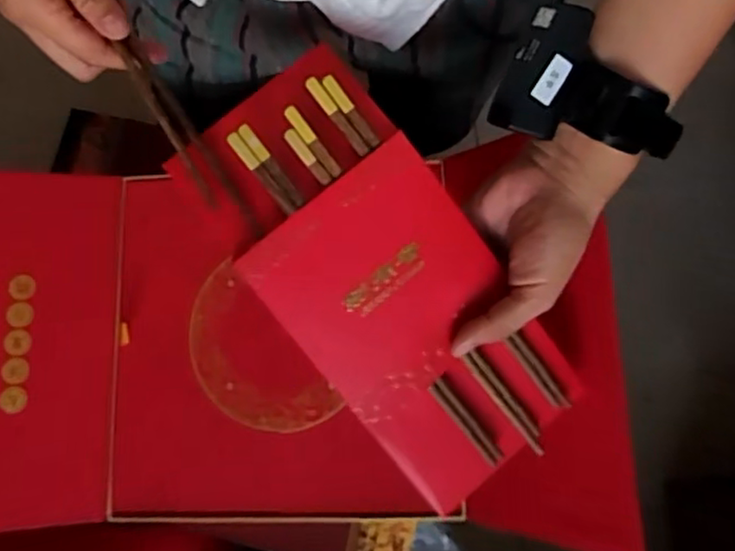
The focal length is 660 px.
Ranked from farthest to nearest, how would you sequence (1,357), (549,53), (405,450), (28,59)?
(28,59), (1,357), (405,450), (549,53)

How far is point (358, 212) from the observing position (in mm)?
373

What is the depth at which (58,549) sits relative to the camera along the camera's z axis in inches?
24.89

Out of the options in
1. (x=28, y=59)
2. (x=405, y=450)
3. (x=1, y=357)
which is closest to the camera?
(x=405, y=450)

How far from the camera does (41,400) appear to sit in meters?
0.547

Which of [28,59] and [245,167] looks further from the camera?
[28,59]

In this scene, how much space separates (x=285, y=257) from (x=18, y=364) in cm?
30.5

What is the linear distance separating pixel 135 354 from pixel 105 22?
0.302m

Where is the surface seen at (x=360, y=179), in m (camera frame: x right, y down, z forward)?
(-0.005, -0.056, 0.369)

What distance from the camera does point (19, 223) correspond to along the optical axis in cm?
55.2

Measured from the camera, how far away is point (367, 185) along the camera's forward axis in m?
0.370

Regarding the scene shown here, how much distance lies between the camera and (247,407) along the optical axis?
55.6 centimetres

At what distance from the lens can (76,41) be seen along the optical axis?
0.357 meters

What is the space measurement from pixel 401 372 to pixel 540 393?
9.5cm

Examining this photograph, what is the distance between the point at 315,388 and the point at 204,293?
12.5 centimetres

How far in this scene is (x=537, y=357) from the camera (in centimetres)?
42.0

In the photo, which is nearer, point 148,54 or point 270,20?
point 148,54

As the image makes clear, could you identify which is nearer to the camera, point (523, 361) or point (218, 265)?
point (523, 361)

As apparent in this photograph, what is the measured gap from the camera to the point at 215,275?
571 millimetres

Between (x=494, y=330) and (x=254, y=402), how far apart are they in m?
0.249

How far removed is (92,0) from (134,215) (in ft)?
0.838

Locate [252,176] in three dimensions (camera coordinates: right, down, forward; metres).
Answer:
(-0.067, -0.058, 0.377)

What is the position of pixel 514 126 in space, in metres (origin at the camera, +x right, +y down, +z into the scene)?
(0.076, -0.079, 0.341)
